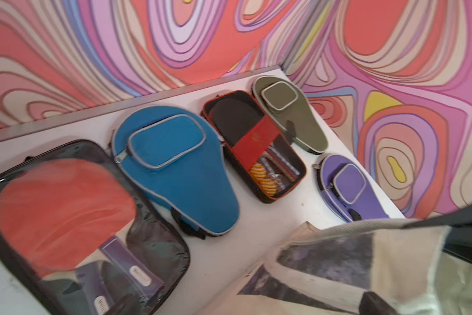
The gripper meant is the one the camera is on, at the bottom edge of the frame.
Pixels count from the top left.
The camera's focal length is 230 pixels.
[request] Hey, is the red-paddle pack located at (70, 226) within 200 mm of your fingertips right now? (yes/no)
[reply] no
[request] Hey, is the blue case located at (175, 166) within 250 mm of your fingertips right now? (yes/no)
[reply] no
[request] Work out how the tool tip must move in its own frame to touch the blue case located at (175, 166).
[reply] 138 mm left, 86 mm down and 334 mm forward
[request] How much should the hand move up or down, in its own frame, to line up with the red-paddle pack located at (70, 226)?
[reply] 114 mm down
